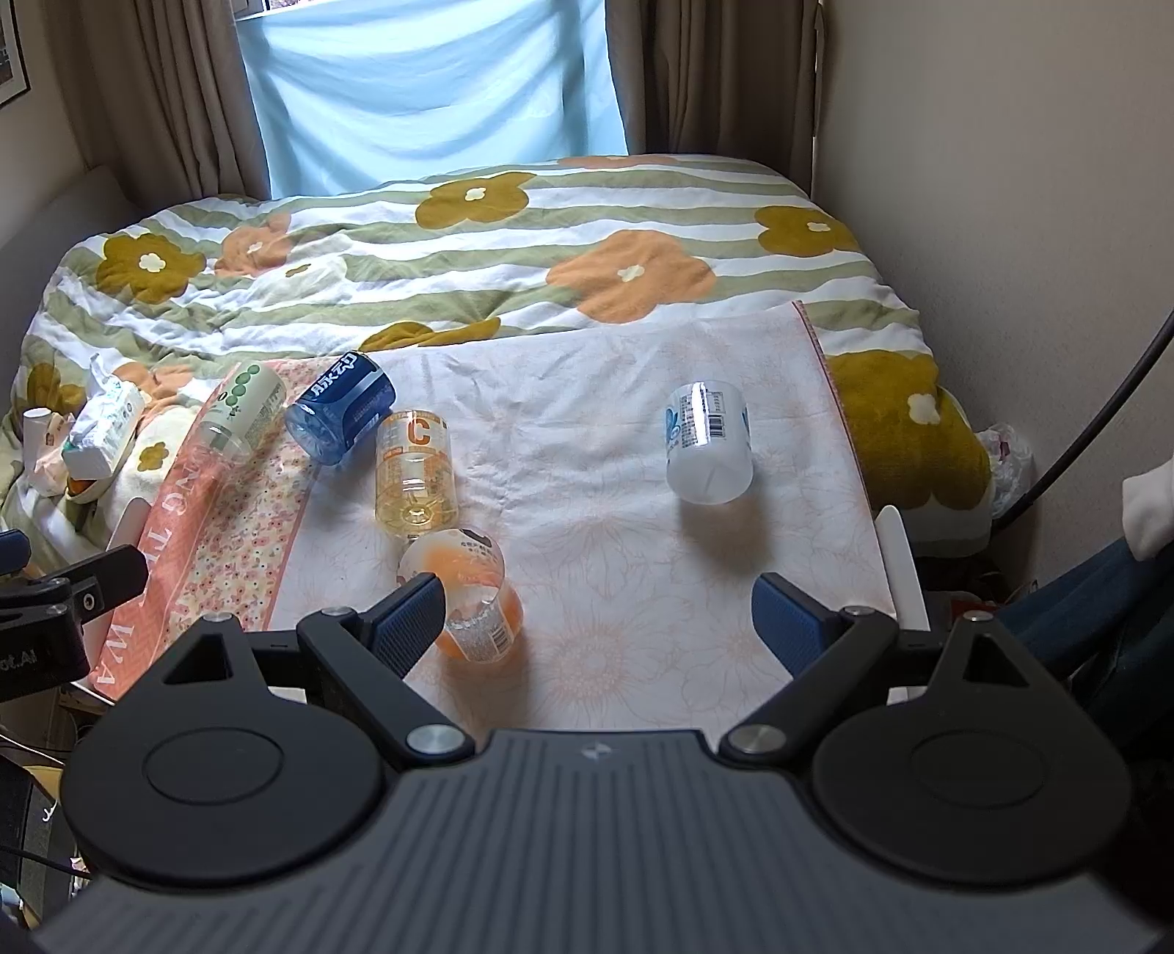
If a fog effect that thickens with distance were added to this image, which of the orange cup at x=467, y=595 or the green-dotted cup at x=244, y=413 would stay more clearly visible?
the orange cup
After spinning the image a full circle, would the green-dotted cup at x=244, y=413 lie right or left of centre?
left
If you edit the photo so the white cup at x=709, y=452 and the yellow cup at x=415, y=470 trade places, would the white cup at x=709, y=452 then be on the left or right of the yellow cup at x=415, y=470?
left
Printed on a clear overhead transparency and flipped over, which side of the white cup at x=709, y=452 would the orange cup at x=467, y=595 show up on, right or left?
right
